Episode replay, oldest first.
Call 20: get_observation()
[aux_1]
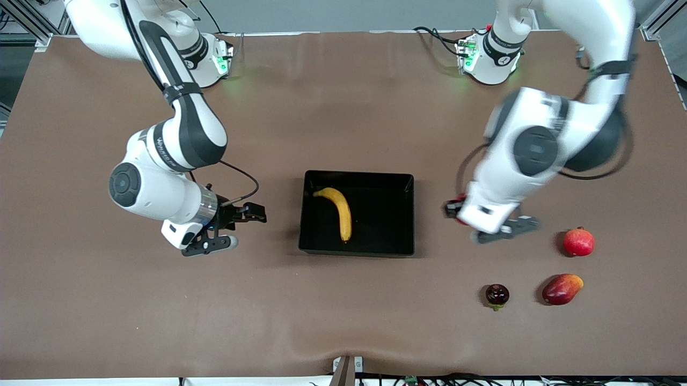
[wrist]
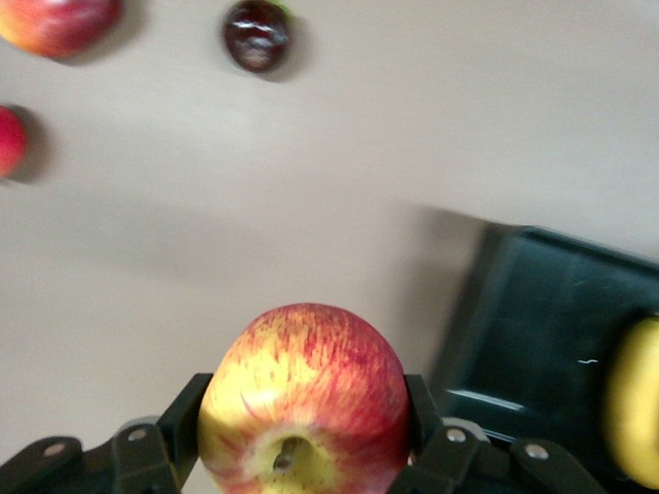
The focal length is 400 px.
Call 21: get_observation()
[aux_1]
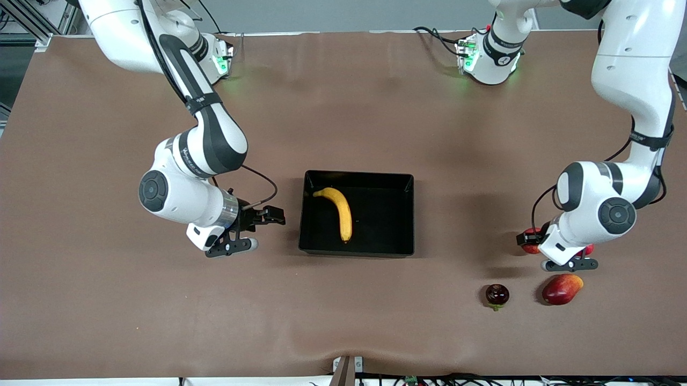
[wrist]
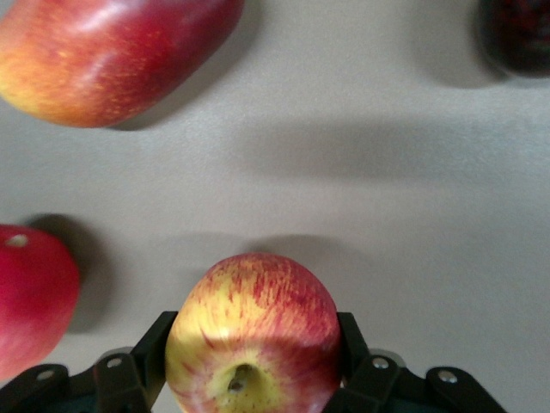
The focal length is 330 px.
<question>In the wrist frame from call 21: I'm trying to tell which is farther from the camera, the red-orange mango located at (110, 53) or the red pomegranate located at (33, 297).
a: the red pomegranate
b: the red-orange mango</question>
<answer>a</answer>
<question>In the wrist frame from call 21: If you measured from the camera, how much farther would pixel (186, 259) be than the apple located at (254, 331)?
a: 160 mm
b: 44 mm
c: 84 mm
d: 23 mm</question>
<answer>c</answer>
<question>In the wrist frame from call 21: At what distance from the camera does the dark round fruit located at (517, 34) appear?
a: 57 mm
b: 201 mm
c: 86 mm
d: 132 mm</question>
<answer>d</answer>
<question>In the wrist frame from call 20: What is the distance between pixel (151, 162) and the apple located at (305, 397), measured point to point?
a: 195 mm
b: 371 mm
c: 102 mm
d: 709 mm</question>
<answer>b</answer>
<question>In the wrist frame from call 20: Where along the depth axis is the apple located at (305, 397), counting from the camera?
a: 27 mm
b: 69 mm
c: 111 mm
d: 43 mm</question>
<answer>c</answer>
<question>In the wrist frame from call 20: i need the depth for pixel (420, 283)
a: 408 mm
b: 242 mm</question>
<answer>a</answer>
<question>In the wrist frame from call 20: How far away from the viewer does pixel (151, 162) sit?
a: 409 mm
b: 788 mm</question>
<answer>a</answer>
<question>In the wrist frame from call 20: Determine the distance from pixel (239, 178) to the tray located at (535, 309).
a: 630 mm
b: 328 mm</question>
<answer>b</answer>
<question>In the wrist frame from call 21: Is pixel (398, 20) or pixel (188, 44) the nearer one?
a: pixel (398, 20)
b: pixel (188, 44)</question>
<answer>b</answer>
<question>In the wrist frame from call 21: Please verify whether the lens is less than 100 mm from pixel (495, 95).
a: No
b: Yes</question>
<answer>a</answer>
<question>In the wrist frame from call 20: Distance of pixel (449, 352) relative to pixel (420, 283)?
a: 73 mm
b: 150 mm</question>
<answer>a</answer>
